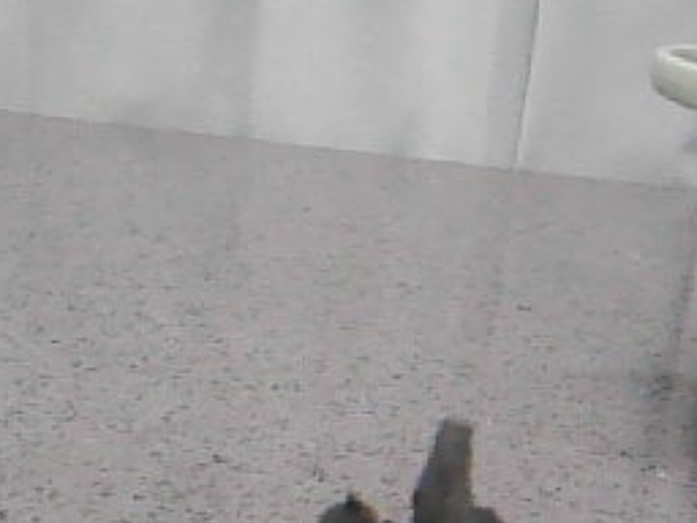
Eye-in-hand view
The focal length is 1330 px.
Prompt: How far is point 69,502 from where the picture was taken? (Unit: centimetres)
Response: around 35.0 cm

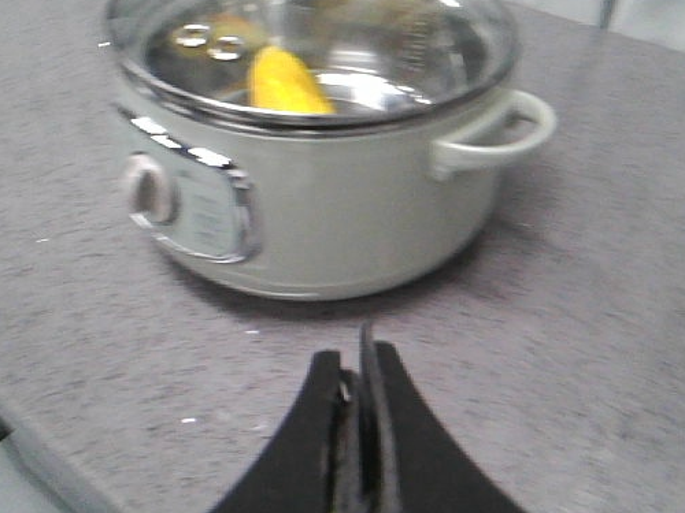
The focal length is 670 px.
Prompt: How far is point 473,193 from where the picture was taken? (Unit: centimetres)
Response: around 38.4 cm

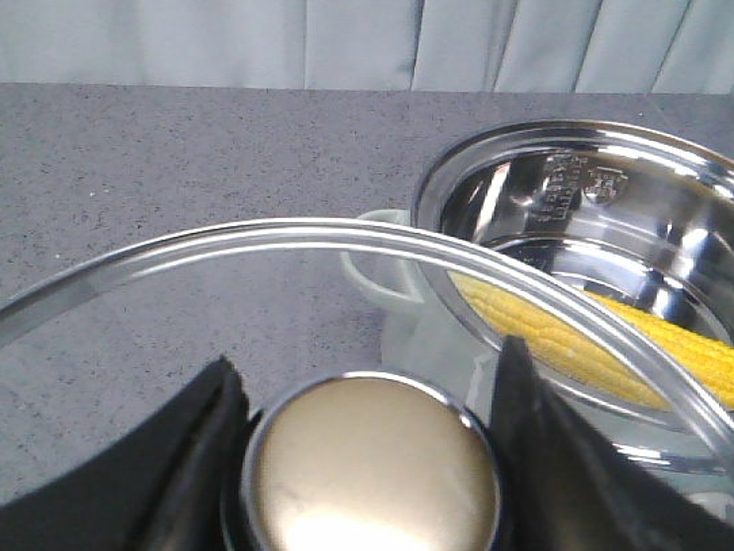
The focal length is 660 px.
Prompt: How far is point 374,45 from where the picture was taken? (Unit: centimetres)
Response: around 68.5 cm

